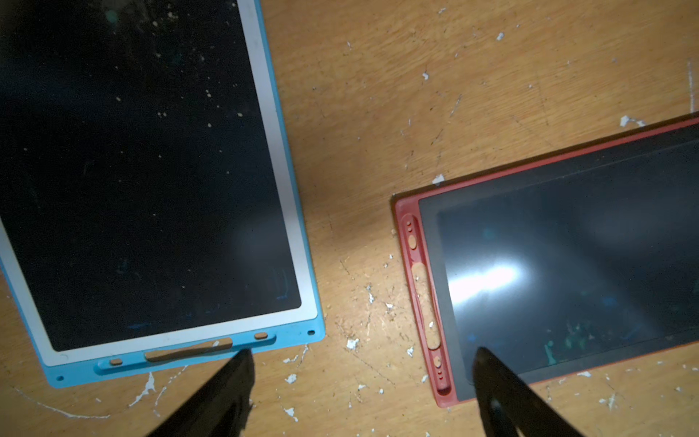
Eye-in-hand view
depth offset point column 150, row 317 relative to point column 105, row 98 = 23 mm.
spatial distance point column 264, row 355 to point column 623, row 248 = 244 mm.
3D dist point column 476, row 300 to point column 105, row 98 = 244 mm.
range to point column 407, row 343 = 166 mm.
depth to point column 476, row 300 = 159 mm.
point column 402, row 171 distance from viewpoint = 147 mm.
